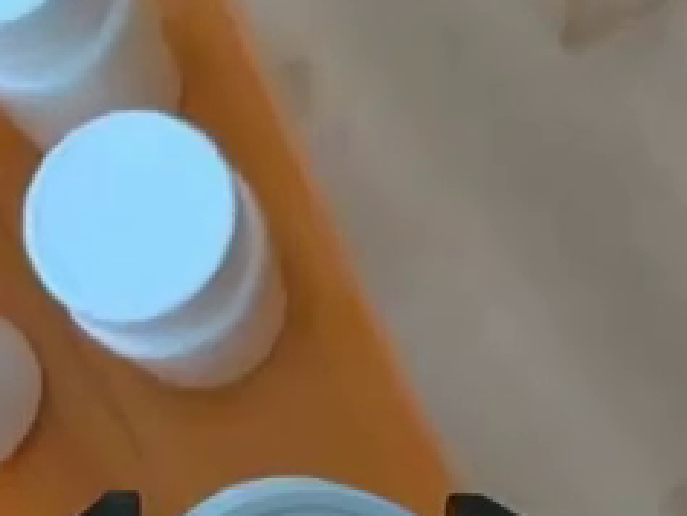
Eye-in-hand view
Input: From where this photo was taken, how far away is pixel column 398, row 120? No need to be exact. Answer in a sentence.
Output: Pixel column 398, row 120 appears at a camera distance of 28cm.
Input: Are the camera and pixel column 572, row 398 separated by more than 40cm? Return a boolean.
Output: False
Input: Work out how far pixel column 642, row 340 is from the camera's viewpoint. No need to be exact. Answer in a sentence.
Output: The camera sees pixel column 642, row 340 at a depth of 26cm.
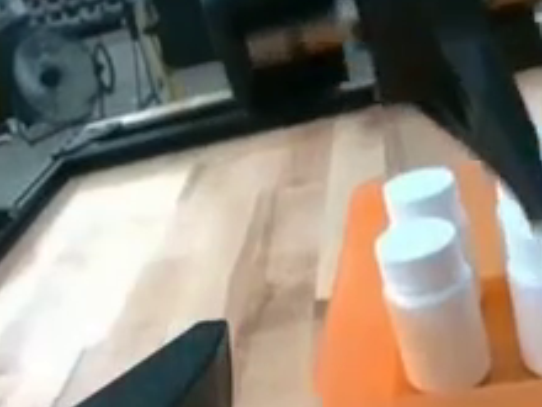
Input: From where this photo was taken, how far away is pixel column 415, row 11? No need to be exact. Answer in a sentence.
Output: Pixel column 415, row 11 appears at a camera distance of 23cm.
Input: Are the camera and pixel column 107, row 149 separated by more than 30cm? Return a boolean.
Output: True
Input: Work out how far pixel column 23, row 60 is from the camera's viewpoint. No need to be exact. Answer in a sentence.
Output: The camera sees pixel column 23, row 60 at a depth of 364cm.
